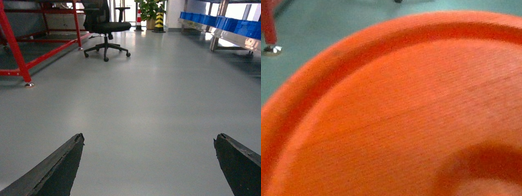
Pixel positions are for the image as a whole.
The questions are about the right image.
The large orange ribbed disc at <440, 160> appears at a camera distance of 9 centimetres.
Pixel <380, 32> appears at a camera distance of 12 centimetres.
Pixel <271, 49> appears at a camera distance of 148 centimetres.
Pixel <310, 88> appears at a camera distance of 11 centimetres.
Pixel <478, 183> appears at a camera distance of 9 centimetres.
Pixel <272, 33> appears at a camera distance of 145 centimetres.
